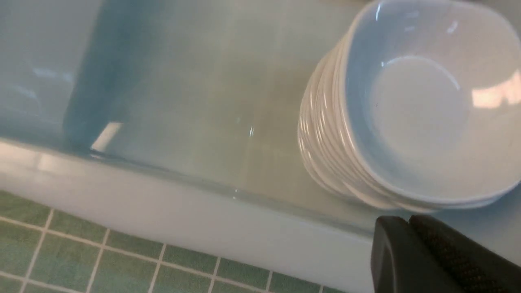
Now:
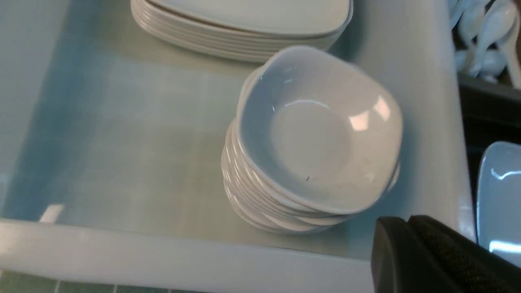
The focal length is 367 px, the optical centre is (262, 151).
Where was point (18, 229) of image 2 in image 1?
[74, 166]
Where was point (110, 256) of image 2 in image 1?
[170, 213]
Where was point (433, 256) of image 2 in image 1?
on the gripper
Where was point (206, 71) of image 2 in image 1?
out of view
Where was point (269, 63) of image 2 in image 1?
[390, 3]
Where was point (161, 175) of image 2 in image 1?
[225, 113]
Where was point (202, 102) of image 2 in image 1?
[282, 34]
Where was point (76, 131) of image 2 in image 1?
[141, 48]
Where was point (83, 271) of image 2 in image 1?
[140, 225]
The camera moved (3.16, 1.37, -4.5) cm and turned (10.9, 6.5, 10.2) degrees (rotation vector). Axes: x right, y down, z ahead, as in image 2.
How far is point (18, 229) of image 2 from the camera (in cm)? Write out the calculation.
Match in image 1: (74, 166)
Lens distortion: small
Corrected for the turn = (74, 166) rotated by (-10.9, -6.5, -10.2) degrees = (23, 282)
Disparity in y = 282 - 229 = 53 px
Pixels from centre = 282 - 151 = 131 px
Depth = (focal length * move down - pixels from centre * move ahead) / disparity = (367 * 1.37 - 131 * (-4.5)) / 53 = (502.79 - (-589.5)) / 53 = 1092.29 / 53 = 20.6 cm
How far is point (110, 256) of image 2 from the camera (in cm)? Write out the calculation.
Match in image 1: (170, 213)
Lens distortion: small
Corrected for the turn = (170, 213) rotated by (-10.9, -6.5, -10.2) degrees = (138, 313)
Disparity in y = 313 - 256 = 57 px
Pixels from centre = 313 - 151 = 162 px
Depth = (focal length * move down - pixels from centre * move ahead) / disparity = (367 * 1.37 - 162 * (-4.5)) / 57 = (502.79 - (-729)) / 57 = 1231.79 / 57 = 21.6 cm
